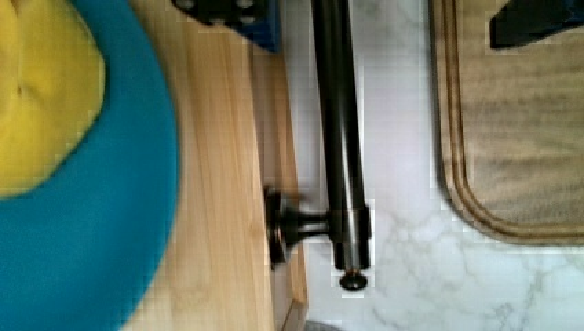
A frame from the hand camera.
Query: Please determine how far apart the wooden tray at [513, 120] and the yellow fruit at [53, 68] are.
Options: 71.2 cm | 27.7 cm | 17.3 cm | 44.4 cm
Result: 27.7 cm
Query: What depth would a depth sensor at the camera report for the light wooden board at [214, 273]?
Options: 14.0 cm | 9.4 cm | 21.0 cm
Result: 21.0 cm
